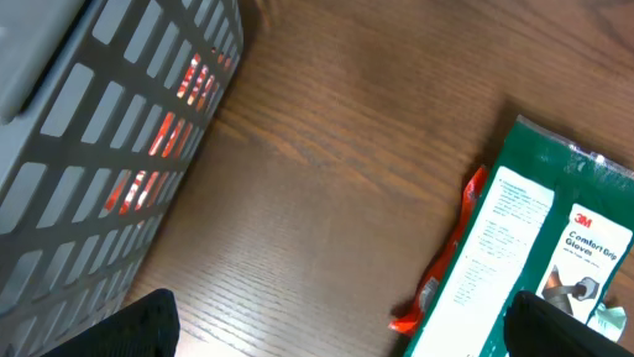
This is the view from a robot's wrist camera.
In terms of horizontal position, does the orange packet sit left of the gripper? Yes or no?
No.
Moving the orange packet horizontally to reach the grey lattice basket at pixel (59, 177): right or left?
Left.
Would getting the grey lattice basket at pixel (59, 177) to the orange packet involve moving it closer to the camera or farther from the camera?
Farther.
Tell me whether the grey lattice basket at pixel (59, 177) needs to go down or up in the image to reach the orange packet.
Down.
